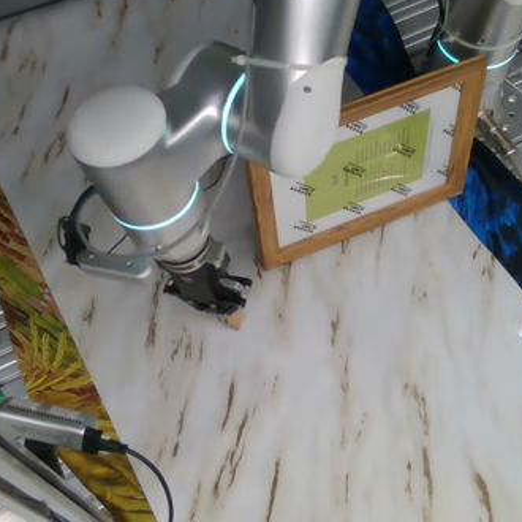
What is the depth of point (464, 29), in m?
1.027
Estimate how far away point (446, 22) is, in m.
1.052
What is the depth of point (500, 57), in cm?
106.3
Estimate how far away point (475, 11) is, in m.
0.993
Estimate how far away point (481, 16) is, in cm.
99.3
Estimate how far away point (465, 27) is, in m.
1.022
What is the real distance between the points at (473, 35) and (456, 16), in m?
0.036
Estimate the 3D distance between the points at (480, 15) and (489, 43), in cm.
5.3
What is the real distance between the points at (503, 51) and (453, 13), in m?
0.095
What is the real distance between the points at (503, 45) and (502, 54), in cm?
2.2
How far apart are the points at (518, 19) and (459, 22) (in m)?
0.079
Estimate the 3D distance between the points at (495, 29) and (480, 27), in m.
0.021
